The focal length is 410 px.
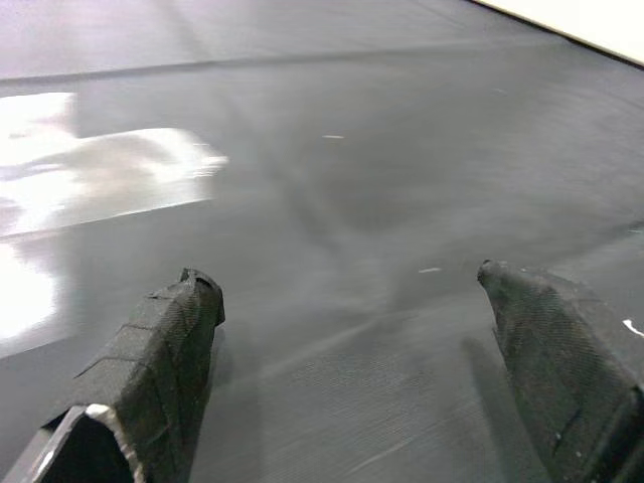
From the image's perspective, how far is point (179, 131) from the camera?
195 millimetres

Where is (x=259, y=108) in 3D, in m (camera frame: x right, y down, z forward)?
(-0.037, -0.074, 0.220)

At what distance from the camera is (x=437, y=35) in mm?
349

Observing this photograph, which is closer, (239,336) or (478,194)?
(239,336)

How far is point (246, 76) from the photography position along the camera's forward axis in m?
0.248

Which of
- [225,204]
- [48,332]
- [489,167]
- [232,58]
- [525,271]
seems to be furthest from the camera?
[232,58]

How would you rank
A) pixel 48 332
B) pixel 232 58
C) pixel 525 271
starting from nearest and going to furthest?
pixel 525 271 → pixel 48 332 → pixel 232 58

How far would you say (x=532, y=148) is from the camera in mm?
219

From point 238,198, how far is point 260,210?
1.1 centimetres

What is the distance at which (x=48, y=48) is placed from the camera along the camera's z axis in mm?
250

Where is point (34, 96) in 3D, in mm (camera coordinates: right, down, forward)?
(-148, -75, 204)

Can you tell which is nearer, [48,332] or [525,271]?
[525,271]

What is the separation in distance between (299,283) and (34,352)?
3.02 inches

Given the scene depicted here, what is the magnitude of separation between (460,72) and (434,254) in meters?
0.194

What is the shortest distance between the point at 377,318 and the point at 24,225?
0.126 m

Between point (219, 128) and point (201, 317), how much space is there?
135 millimetres

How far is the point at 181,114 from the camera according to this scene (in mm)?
206

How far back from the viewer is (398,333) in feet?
0.411

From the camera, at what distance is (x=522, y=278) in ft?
0.300

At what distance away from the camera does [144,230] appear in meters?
0.147

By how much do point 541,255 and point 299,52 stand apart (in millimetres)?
215

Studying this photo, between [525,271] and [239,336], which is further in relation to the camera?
[239,336]

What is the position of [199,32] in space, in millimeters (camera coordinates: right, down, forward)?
(-93, -155, 296)
